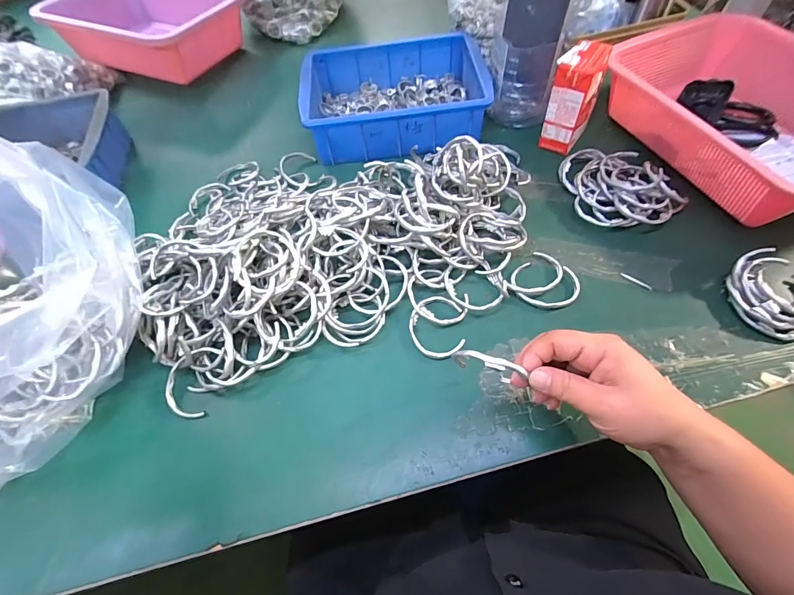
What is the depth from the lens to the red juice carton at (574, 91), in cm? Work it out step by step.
Edges: (591, 40), (555, 152)
Physical span parallel to the image plane: about 14.7 cm
Span in pixels = sqrt((591 - 555)^2 + (152 - 40)^2) = 118 px
Focal length: about 390 px
Depth = focal length * physical span / span in pixels = 390 * 14.7 / 118 = 48.6 cm
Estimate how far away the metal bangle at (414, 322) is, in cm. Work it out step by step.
Edges: (423, 300), (446, 359)
Physical span parallel to the image plane: about 6.3 cm
Span in pixels = sqrt((446 - 423)^2 + (359 - 300)^2) = 63 px
Depth = focal length * physical span / span in pixels = 390 * 6.3 / 63 = 39.0 cm
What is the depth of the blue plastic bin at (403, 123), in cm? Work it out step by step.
Edges: (298, 111), (492, 87)
Physical span parallel to the image plane: about 27.5 cm
Span in pixels = sqrt((492 - 298)^2 + (111 - 87)^2) = 195 px
Depth = focal length * physical span / span in pixels = 390 * 27.5 / 195 = 55.0 cm
